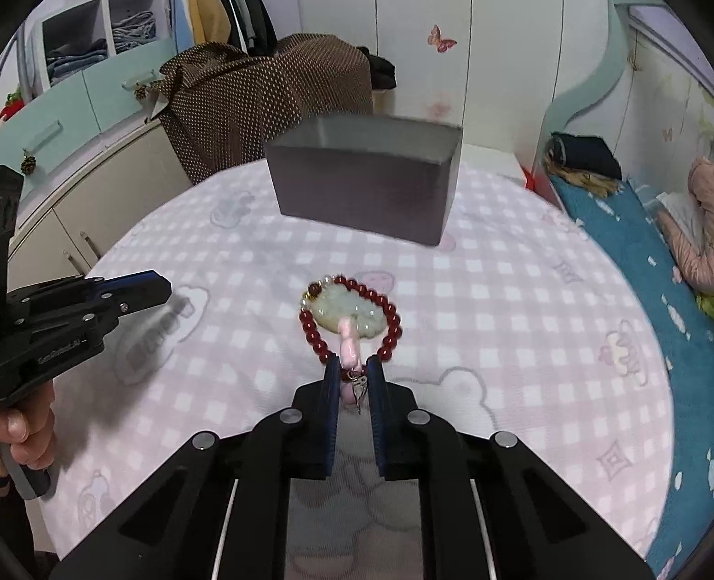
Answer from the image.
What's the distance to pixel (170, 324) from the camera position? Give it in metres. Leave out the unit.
0.172
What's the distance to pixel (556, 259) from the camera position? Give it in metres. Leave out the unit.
0.190
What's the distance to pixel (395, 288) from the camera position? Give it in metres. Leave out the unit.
0.181
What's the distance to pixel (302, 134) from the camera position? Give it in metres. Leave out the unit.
0.234
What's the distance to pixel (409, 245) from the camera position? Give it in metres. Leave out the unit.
0.207
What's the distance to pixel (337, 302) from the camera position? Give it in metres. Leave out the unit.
0.168
